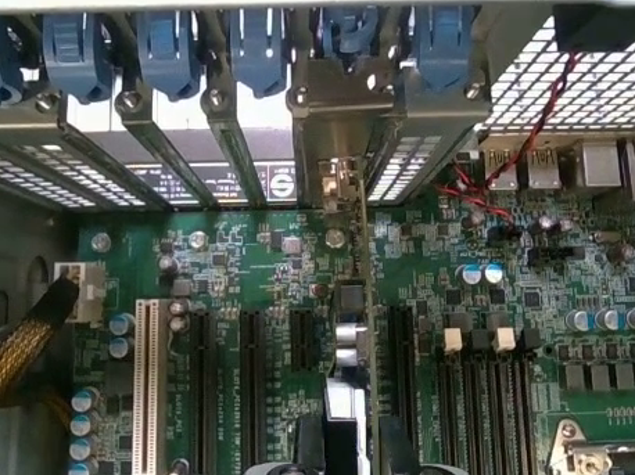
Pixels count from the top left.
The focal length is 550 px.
| measured depth of the spot at (584, 28) | 10.4 cm. |
| distance camera to the spot at (498, 137) | 21.1 cm. |
| the spot at (76, 225) z distance from camera | 23.4 cm. |
| farther one between the spot at (58, 117) and the spot at (576, 321) | The spot at (576, 321). |
| camera range to the spot at (11, 125) | 12.7 cm. |
| viewer distance to the spot at (212, 407) | 22.3 cm. |
| spatial distance the spot at (212, 407) to the spot at (11, 125) | 13.9 cm. |
